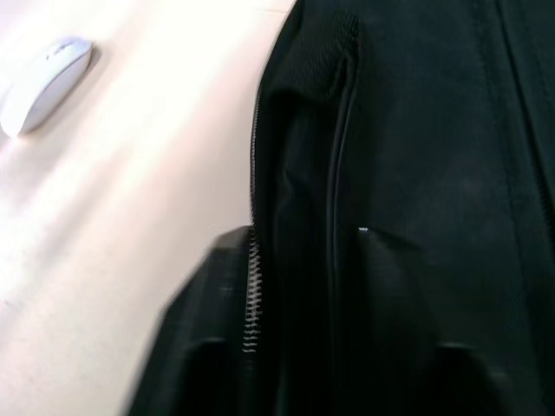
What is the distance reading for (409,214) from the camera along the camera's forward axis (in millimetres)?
95

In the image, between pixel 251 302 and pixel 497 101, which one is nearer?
pixel 251 302

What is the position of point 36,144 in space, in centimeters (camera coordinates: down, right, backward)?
(-4.9, -18.5, -26.2)

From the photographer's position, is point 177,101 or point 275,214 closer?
point 275,214

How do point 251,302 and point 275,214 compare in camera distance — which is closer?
point 251,302

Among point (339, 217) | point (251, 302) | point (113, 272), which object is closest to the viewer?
point (251, 302)

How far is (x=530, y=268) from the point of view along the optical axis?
0.086m

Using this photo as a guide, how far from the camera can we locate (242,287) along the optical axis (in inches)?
2.72

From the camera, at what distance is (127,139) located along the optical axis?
9.07 inches

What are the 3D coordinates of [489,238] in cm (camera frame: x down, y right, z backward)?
(0.9, 5.7, -9.0)

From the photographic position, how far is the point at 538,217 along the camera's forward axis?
0.089 metres

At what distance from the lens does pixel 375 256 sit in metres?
0.076

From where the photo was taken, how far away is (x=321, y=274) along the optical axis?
3.48 inches

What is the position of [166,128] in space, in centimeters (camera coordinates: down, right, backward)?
(-5.1, -7.1, -22.1)

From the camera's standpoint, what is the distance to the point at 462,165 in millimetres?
100

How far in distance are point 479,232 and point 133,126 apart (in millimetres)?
218

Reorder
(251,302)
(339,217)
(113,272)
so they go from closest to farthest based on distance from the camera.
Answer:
(251,302), (339,217), (113,272)

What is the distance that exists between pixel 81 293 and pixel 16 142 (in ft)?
0.544

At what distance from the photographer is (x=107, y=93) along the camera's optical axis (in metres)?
0.261

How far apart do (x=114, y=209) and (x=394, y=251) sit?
18.0cm

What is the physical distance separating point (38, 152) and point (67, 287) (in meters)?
0.127

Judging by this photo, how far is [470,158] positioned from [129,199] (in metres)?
0.179

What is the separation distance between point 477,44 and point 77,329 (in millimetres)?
218
